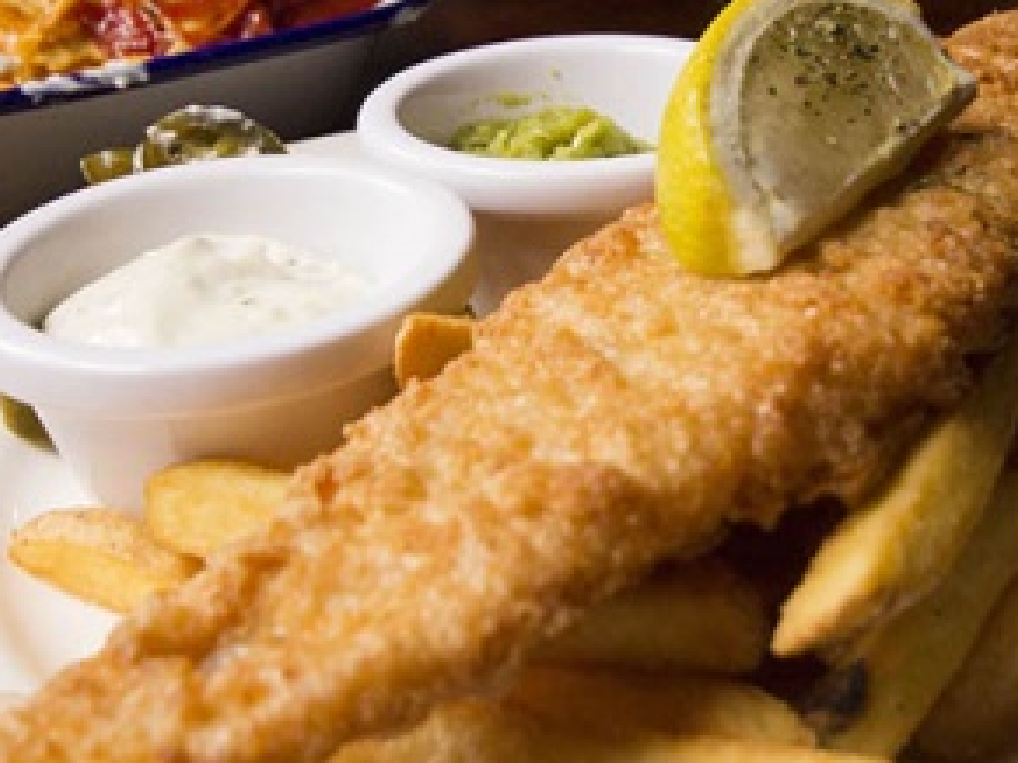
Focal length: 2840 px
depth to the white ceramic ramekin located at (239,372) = 49.3 cm
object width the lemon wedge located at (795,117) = 3.8 cm
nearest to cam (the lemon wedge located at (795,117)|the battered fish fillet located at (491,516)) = The battered fish fillet
